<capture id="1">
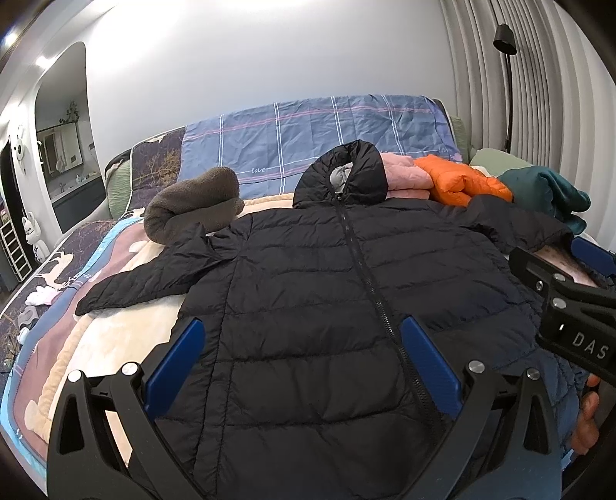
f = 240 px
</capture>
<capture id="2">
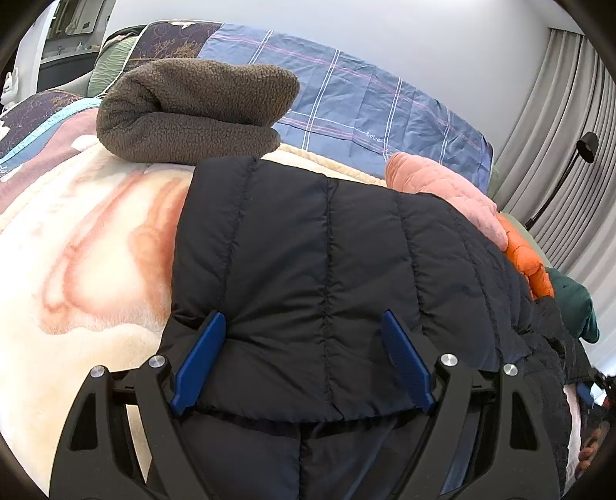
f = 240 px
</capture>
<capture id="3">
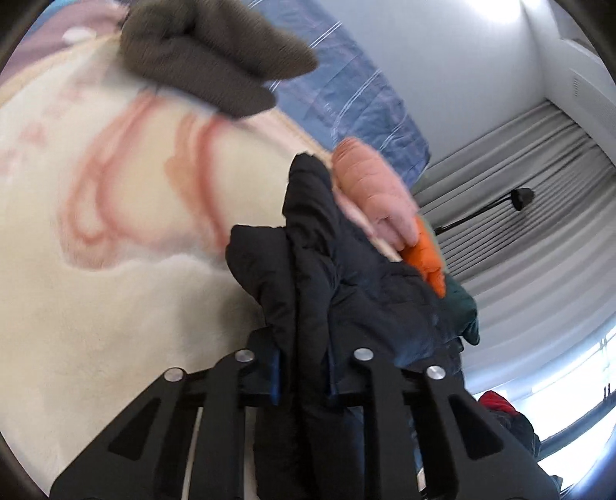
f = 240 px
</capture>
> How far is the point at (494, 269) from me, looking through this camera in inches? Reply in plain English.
It's roughly 43.0 inches from the lens.
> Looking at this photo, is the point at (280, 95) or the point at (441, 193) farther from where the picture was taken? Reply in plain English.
It's the point at (441, 193).
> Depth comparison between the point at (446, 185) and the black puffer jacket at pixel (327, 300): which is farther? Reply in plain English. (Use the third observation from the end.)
That's the point at (446, 185).
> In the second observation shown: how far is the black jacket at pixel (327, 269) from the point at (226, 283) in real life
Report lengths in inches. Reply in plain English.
I'd say 2.3 inches.
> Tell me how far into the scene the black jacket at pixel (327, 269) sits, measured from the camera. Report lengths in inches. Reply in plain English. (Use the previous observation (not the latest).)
The black jacket at pixel (327, 269) sits about 5.4 inches away.
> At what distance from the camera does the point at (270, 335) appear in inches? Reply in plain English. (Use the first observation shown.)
Close to 8.9 inches.
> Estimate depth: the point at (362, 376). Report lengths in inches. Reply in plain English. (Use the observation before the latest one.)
The point at (362, 376) sits about 4.2 inches away.
